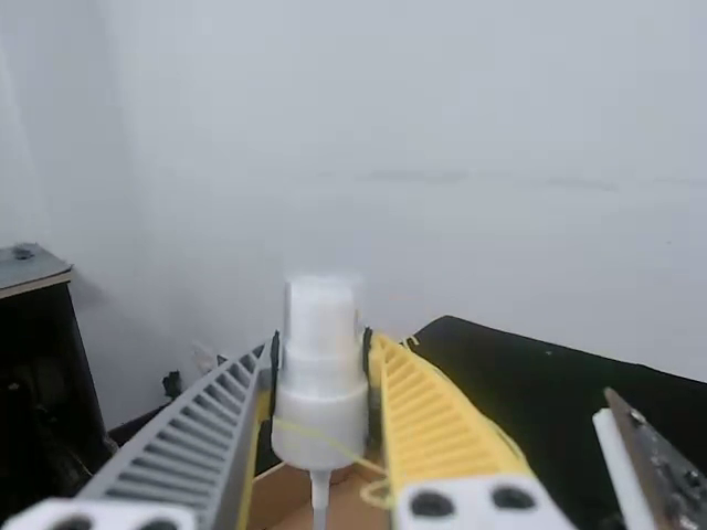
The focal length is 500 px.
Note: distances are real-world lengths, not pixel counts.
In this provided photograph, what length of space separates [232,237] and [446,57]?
0.469 m

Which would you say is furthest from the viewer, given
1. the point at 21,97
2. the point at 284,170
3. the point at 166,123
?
the point at 21,97

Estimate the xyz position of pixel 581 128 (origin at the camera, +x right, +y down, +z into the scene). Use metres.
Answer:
(0.205, -0.111, 0.428)

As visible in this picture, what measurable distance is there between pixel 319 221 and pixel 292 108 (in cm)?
15.0

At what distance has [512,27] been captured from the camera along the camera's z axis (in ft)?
1.464

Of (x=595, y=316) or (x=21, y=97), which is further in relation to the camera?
(x=21, y=97)

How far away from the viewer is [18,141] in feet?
3.494

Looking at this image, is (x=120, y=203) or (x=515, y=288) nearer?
(x=515, y=288)

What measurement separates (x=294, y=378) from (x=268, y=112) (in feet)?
2.018

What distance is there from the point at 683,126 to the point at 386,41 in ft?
0.962

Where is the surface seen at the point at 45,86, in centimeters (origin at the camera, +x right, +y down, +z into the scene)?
(-58.8, -34.6, 100.7)

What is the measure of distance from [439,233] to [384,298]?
124 millimetres

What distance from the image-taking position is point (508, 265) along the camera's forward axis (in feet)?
1.658

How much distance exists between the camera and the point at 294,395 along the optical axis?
0.121 metres

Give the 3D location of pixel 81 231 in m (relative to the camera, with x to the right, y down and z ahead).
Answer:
(-0.562, -0.062, 1.097)

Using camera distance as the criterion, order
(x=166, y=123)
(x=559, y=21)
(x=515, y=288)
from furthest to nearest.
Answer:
1. (x=166, y=123)
2. (x=515, y=288)
3. (x=559, y=21)

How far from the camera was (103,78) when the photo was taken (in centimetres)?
99.2

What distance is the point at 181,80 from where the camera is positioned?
2.602ft

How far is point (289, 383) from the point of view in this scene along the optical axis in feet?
0.400

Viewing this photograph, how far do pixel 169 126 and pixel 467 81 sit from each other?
0.546 m

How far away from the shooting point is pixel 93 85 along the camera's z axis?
0.993 m

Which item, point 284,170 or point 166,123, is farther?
point 166,123

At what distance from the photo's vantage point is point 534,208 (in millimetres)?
473
